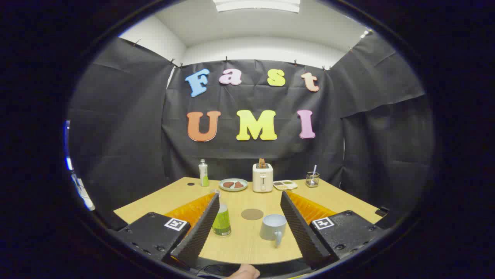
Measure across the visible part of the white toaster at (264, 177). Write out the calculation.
Actual size ≈ 11.9 cm
Opposite edges: (252, 177), (272, 177)
Size in pixels = 272 - 252 = 20 px
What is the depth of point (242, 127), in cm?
105.4
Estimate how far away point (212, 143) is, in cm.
102.7
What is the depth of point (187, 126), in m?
1.022
